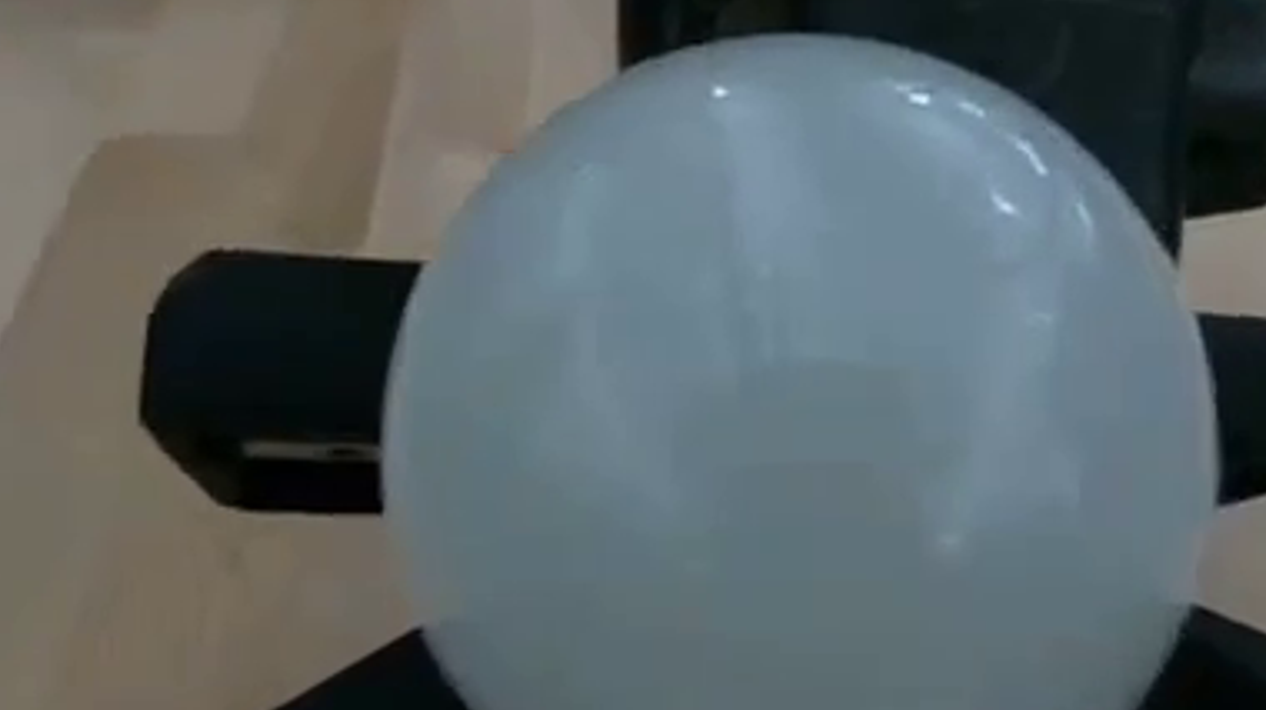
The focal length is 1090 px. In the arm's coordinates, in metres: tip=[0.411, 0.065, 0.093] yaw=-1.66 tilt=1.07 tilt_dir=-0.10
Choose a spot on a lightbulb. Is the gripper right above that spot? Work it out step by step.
Lightbulb: at (797, 445)
Where the gripper would land: (822, 623)
Gap right in the image ≈ -0.007 m
Gap up in the image ≈ -0.014 m, after correcting for the viewing angle (in raw pixels, the point is above the landing spot)
Image right, in the arm's axes = (cos(yaw), sin(yaw)) = (cos(-1.66), sin(-1.66)) = (-0.089, -0.996)
Image up, in the arm's axes = (-sin(yaw), cos(yaw)) = (0.996, -0.089)
Move = gap right × image right + gap up × image up = -0.007 × (-0.089, -0.996) + (-0.014) × (0.996, -0.089) = (-0.013, 0.008) m
Goal = tip + move = (0.411, 0.065) + (-0.013, 0.008) = (0.398, 0.073) m
Length of the move = √((-0.013)² + 0.008²) = 0.015 m
Lined up (within 0.02 m)? 0.015 < 0.02, so yes
